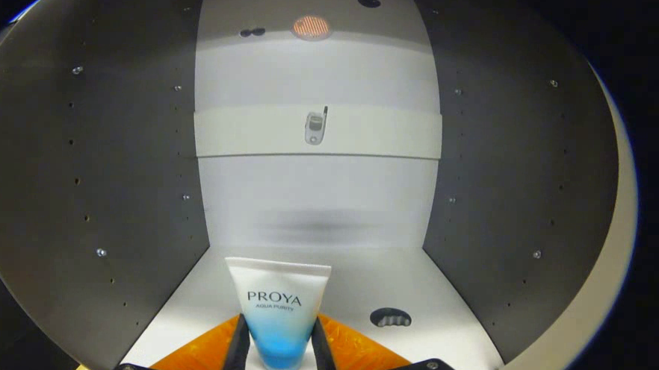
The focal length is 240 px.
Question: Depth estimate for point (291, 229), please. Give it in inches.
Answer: 15.0

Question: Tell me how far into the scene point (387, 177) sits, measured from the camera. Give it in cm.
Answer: 36.7

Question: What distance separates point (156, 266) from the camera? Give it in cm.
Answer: 21.8

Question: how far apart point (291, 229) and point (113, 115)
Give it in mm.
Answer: 311

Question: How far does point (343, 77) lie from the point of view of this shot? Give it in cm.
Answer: 31.5

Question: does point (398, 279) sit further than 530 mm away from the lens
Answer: no

